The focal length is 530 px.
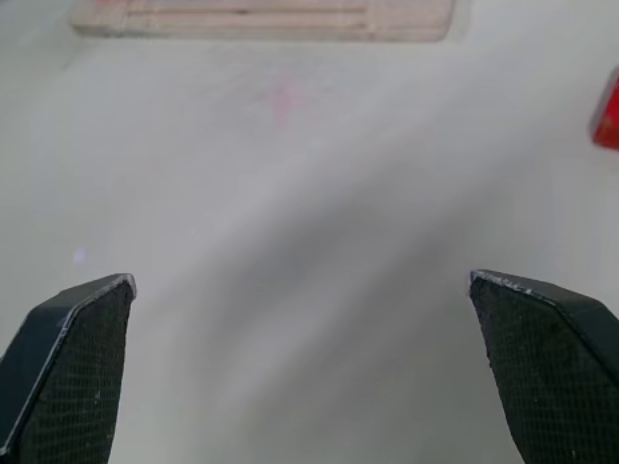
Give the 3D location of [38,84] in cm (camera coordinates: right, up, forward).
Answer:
(-11.4, 6.2, 21.5)

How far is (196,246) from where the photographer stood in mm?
160

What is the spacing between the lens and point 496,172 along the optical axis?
15.6cm

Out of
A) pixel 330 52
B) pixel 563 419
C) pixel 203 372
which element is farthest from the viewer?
pixel 330 52

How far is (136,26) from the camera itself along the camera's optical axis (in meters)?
0.22

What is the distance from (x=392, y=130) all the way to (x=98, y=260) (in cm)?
10.3

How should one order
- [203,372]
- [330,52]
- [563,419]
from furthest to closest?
1. [330,52]
2. [203,372]
3. [563,419]

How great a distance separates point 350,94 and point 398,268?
0.227ft

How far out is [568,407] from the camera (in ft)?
0.24

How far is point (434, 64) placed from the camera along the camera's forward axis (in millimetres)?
185

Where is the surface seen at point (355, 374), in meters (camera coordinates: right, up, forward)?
(0.011, -0.036, 0.132)

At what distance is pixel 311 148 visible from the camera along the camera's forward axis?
17.4cm

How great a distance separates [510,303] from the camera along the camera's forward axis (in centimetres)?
9.1

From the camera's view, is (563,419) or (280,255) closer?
(563,419)

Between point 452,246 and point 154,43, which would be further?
point 154,43

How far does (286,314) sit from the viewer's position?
5.69 inches

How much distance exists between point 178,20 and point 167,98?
1.63 inches

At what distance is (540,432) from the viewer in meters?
0.08

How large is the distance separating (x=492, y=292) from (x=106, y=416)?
0.229ft

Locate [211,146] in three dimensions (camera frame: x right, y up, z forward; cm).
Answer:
(-3.4, 3.0, 18.1)

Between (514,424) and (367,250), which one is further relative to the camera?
(367,250)

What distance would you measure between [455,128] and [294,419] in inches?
3.92

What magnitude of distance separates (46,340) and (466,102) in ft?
0.48
